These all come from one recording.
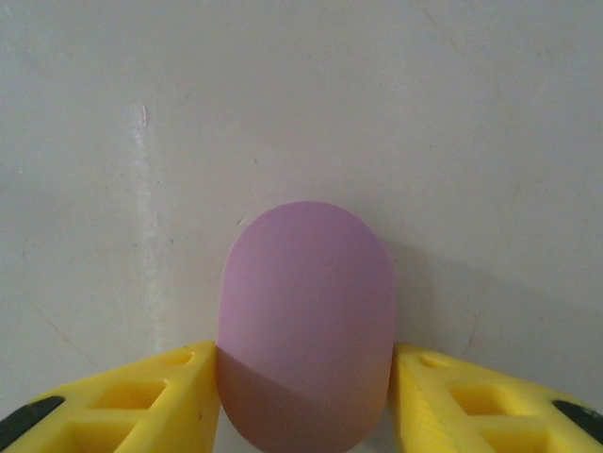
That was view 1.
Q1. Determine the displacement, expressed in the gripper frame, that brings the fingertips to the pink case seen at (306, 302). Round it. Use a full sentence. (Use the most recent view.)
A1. I can touch the pink case seen at (306, 302) with my fingertips by moving 0 centimetres right, 2 centimetres up and 0 centimetres back.

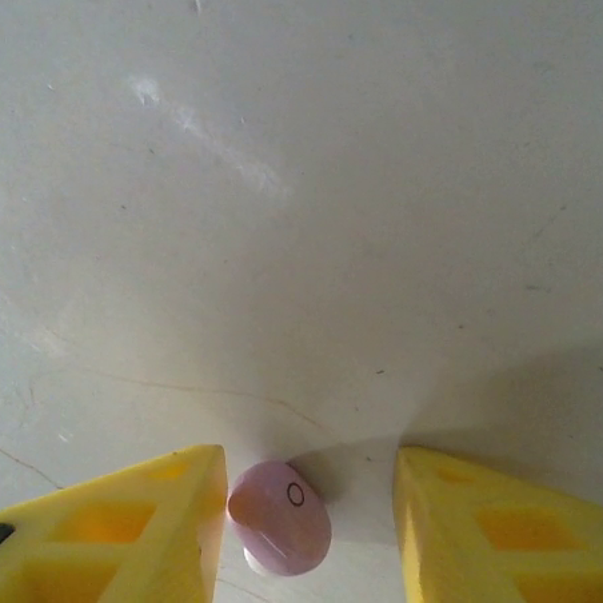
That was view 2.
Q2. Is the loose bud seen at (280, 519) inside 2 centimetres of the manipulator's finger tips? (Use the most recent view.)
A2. yep

